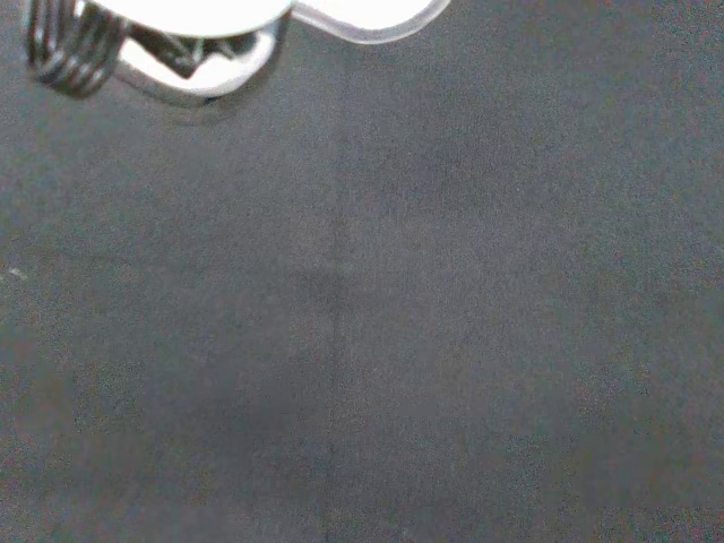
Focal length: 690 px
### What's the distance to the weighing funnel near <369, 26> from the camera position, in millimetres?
around 293mm

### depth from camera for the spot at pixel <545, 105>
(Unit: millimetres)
around 291mm

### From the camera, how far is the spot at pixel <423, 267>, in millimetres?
around 244mm

